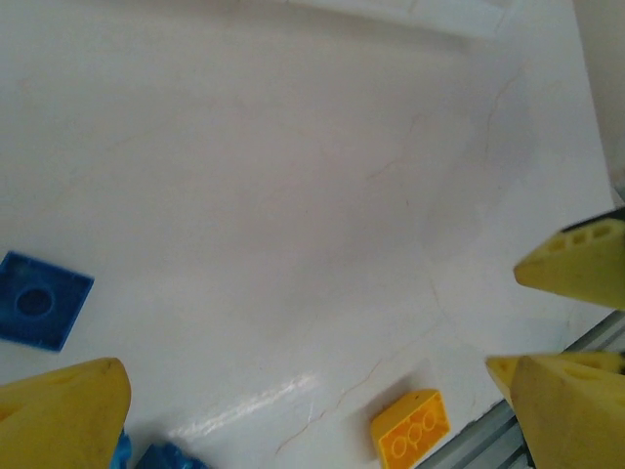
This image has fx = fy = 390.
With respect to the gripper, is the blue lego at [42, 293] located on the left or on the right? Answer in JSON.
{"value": "left"}
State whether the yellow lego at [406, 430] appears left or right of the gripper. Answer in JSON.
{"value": "right"}
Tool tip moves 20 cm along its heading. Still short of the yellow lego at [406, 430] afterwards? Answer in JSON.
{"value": false}
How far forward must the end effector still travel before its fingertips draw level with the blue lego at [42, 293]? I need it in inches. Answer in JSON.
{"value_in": 2.2}
